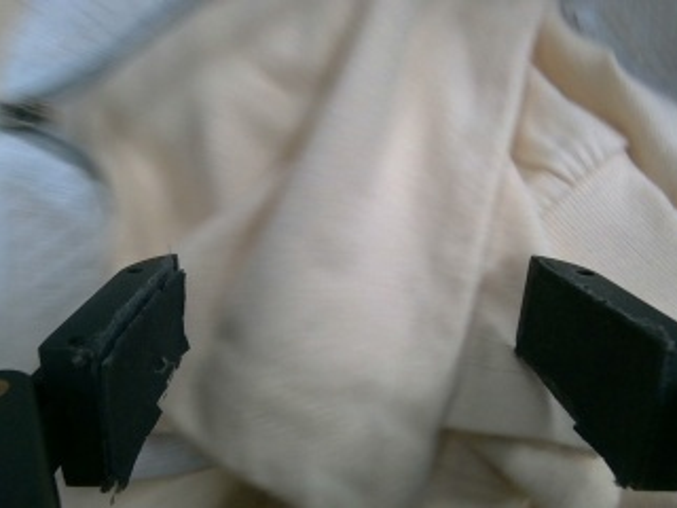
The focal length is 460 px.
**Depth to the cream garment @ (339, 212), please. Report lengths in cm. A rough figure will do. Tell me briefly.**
Roughly 10 centimetres.

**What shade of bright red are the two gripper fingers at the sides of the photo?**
They're black, not red.

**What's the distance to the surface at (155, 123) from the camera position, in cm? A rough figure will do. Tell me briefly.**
Maybe 14 centimetres.

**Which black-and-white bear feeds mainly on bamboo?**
The giant panda

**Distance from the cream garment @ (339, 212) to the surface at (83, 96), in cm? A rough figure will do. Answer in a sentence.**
They're about 10 centimetres apart.

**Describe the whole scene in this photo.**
A close-up, slightly blurry view shows a rumpled cream garment filling most of the frame, with a ribbed section at the right. Two worn black gripper fingers reach in from the left and right. Patches of pale bluish-grey show at the upper corners and along the left side.

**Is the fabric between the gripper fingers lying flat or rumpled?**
It is rumpled, with loose folds running through it.

